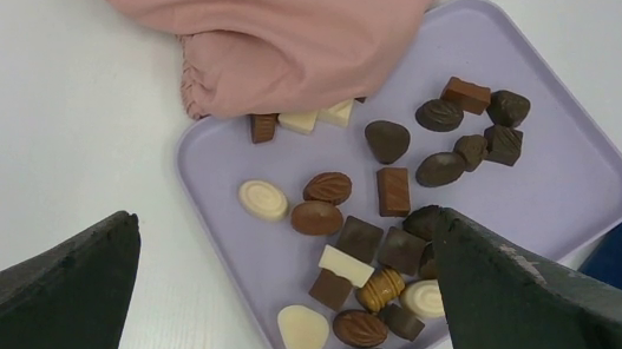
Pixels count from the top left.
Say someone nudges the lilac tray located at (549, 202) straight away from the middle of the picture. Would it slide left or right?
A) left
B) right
B)

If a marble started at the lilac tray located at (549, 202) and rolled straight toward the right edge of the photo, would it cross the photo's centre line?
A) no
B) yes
A)

